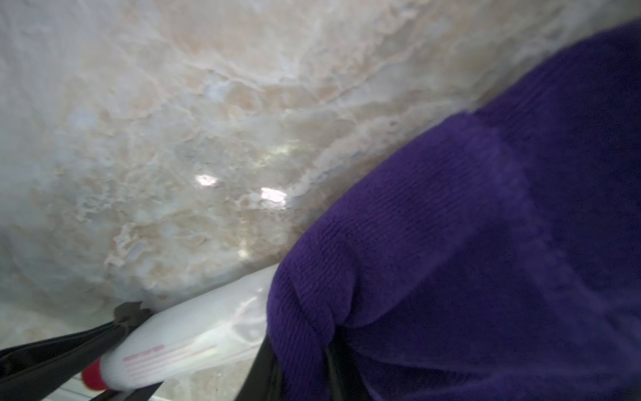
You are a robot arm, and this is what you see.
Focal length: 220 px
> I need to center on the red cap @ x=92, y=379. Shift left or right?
The side of the gripper that the red cap @ x=92, y=379 is on is the left.
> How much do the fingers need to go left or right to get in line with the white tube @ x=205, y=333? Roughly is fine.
The lateral shift required before the jaws line up with the white tube @ x=205, y=333 is 2 in left.
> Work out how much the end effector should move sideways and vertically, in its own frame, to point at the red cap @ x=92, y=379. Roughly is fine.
Aligning the claw with the red cap @ x=92, y=379 in the gripper's frame takes 5 in left and 2 in down.
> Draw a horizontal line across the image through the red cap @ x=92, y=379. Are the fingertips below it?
No.
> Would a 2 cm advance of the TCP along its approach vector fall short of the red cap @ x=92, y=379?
no
